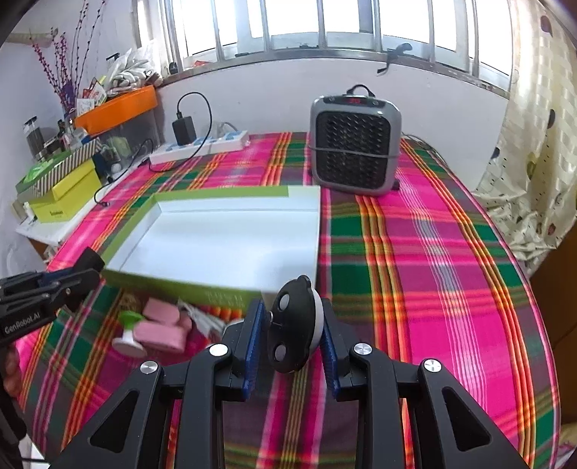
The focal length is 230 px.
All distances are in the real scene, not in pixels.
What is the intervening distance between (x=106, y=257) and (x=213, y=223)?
14.5 cm

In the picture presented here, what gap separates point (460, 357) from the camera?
13.3cm

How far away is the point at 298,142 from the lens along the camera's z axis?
0.491 meters

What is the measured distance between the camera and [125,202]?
368 mm

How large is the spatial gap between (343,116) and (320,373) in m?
0.263

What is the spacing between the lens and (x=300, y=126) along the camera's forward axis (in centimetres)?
57.6

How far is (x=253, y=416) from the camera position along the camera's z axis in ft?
0.406

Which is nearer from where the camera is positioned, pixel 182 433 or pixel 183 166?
pixel 182 433

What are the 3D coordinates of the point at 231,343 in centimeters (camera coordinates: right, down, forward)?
(-2.2, 4.1, 8.0)

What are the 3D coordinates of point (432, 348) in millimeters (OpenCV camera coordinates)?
(117, 90, 146)

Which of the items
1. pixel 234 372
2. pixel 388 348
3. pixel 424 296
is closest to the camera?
pixel 234 372

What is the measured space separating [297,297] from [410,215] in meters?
0.230

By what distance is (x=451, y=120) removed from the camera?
1.490 ft

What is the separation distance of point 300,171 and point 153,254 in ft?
0.830

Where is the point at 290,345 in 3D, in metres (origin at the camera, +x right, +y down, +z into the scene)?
(0.001, 0.047, 0.092)

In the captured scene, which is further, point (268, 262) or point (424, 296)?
point (268, 262)

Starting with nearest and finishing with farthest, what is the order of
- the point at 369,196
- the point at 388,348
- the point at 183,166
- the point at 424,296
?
the point at 388,348 → the point at 424,296 → the point at 369,196 → the point at 183,166

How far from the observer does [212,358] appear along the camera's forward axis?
0.068m

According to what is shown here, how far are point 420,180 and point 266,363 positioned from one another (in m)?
0.357

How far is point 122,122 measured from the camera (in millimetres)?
452

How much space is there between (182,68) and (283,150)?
1.479 feet

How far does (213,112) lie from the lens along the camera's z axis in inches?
23.11

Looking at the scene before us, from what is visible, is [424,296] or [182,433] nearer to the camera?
[182,433]
